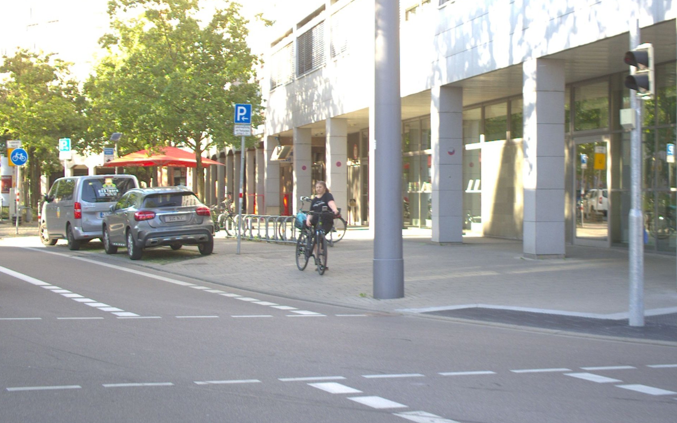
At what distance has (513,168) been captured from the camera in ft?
103

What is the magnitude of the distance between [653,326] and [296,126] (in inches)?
1618

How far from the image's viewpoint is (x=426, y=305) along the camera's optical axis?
566 inches

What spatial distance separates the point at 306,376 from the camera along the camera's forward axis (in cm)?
864

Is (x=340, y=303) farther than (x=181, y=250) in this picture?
No

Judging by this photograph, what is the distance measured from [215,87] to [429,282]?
2803cm

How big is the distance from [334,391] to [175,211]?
18.2 m

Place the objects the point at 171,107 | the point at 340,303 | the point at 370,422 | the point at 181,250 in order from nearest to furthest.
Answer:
the point at 370,422 → the point at 340,303 → the point at 181,250 → the point at 171,107

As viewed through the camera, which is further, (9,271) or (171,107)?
(171,107)

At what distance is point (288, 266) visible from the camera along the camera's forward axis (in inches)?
773

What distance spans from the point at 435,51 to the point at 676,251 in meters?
10.4

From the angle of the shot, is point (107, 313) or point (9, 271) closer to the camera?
point (107, 313)

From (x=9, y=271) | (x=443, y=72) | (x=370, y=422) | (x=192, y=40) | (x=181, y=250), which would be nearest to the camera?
(x=370, y=422)

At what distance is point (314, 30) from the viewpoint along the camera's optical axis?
44.6m

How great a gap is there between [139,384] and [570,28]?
48.5ft

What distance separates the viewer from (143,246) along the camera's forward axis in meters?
25.2

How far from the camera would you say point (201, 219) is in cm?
2611

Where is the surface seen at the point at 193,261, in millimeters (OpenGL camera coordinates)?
(-2539, -867, -21442)

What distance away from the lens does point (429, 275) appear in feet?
58.6

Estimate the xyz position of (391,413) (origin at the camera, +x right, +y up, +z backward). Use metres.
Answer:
(0.31, -1.17, -7.16)

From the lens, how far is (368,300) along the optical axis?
1487cm

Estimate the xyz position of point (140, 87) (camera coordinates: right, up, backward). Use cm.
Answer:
(-666, 411, -4099)

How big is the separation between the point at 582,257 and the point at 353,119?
68.6 ft
